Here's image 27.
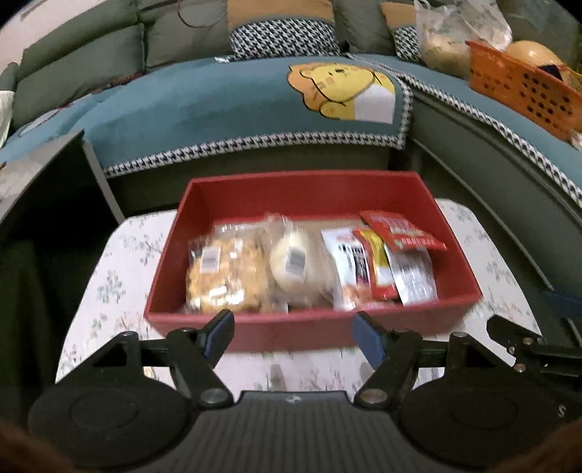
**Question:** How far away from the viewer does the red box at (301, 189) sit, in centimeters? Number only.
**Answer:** 31.4

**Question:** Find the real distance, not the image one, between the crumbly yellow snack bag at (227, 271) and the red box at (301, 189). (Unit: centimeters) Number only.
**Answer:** 14.4

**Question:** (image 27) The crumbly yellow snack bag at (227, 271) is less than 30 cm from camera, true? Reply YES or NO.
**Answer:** YES

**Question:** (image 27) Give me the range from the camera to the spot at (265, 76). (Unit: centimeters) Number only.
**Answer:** 43.7

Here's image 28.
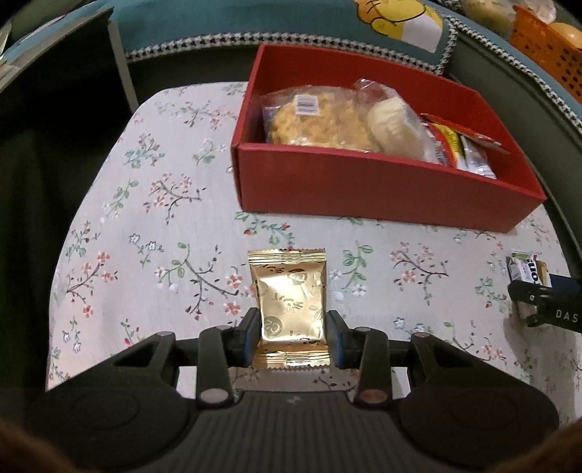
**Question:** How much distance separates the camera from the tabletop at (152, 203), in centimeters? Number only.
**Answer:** 20.4

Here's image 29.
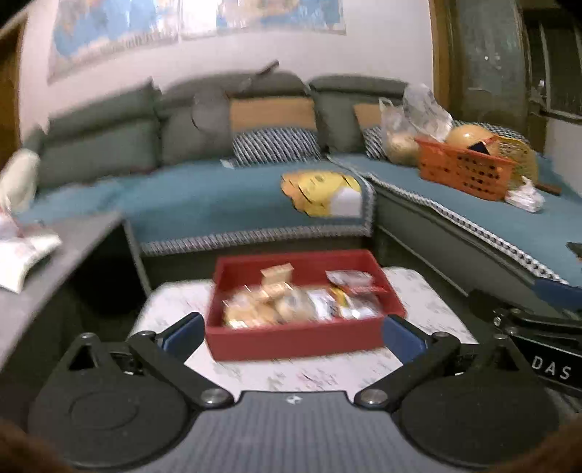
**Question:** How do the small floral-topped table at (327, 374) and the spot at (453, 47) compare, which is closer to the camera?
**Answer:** small floral-topped table at (327, 374)

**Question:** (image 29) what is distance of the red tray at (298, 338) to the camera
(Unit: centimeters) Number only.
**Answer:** 34.2

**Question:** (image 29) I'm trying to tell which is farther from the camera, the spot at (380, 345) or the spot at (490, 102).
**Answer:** spot at (490, 102)

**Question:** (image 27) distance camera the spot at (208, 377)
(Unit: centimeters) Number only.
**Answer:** 6.8

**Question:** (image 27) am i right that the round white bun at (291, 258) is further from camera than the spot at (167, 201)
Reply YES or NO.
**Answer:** NO

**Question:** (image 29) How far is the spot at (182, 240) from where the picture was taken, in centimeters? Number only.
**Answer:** 66.2

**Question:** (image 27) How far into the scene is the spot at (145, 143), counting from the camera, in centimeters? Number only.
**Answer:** 44.2

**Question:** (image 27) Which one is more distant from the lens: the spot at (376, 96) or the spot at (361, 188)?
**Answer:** spot at (376, 96)

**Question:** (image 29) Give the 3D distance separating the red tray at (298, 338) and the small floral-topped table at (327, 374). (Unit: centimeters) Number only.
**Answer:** 6.8

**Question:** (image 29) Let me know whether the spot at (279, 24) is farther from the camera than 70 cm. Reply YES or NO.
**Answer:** YES

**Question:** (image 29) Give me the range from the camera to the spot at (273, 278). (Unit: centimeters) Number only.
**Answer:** 41.4

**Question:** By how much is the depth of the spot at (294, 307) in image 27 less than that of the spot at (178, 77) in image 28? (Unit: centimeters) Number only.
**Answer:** 20.0

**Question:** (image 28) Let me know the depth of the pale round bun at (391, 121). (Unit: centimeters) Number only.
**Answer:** 16.8

